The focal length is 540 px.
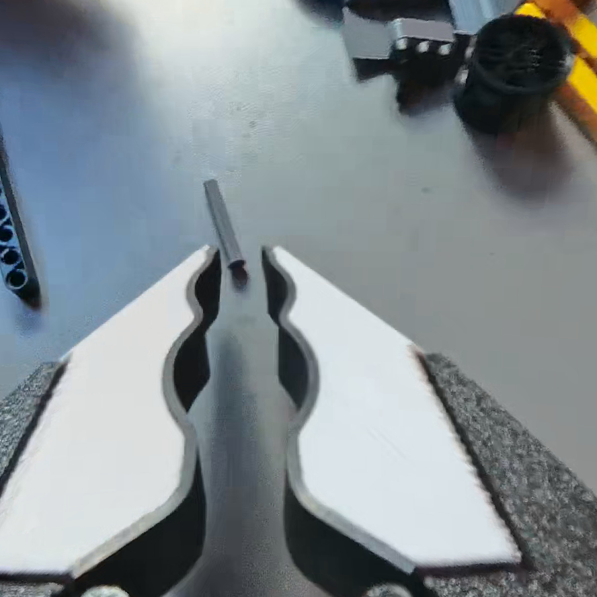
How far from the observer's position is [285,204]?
174mm

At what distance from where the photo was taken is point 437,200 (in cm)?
17.7

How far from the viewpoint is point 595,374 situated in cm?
15.8

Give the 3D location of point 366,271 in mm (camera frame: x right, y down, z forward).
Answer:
(19, -8, 167)

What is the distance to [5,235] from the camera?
0.534ft

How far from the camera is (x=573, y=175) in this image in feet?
0.594

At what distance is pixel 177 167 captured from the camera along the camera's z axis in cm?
17.8

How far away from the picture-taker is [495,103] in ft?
0.572

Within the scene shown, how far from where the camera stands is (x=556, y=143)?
0.185 metres

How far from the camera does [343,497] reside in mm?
72
